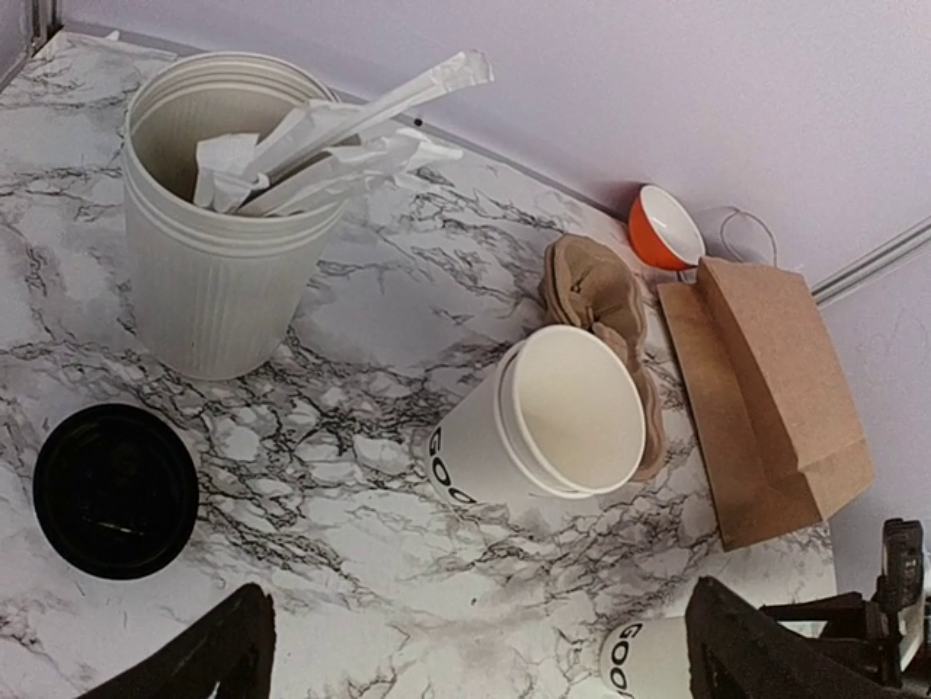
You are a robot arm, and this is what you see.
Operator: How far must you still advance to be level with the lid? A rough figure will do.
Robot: approximately 10 centimeters
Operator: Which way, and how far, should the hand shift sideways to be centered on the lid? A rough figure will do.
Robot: 19 centimeters to the left
